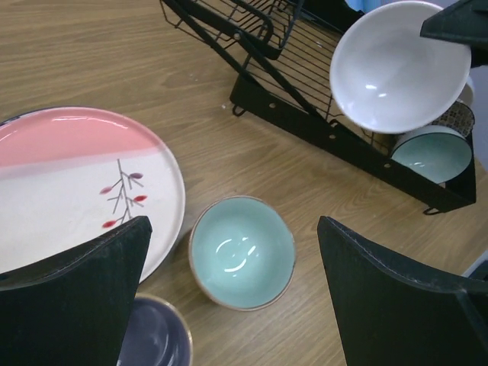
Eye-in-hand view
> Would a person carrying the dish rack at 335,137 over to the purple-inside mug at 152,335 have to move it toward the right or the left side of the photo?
left
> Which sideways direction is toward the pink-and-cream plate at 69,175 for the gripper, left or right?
left
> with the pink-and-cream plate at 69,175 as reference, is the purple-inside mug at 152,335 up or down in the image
down
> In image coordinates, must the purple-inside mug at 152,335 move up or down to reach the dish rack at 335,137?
up
